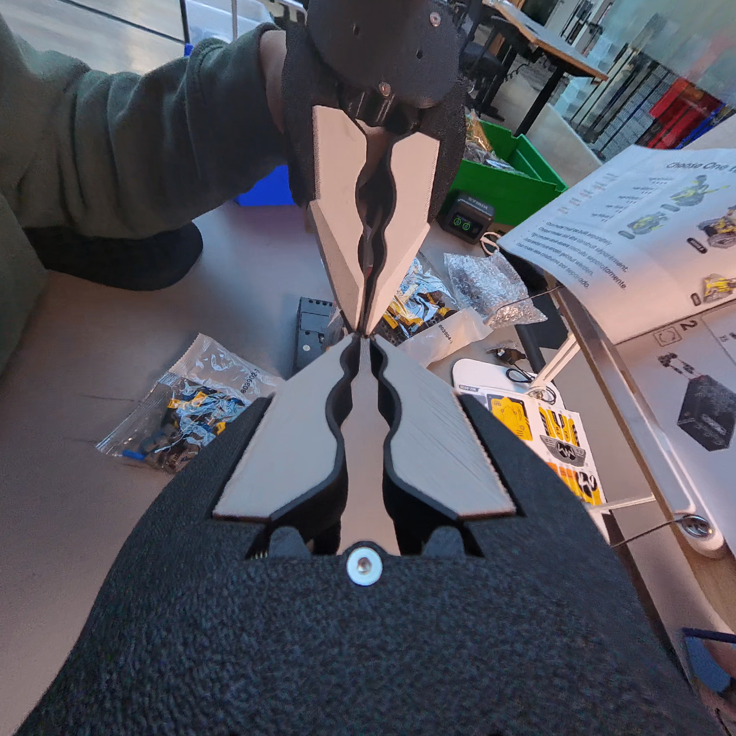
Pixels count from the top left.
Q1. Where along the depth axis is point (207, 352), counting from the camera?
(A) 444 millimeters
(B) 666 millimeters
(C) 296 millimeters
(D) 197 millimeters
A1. C

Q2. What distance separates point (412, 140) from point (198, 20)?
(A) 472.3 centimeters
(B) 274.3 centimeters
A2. B

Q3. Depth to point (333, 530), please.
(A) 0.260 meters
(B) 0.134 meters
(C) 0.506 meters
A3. A

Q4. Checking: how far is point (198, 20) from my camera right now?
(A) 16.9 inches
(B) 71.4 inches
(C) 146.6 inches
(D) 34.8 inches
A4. B

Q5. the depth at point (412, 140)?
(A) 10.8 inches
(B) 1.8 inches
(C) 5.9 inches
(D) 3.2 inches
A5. C

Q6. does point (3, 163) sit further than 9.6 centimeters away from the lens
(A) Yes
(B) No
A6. A

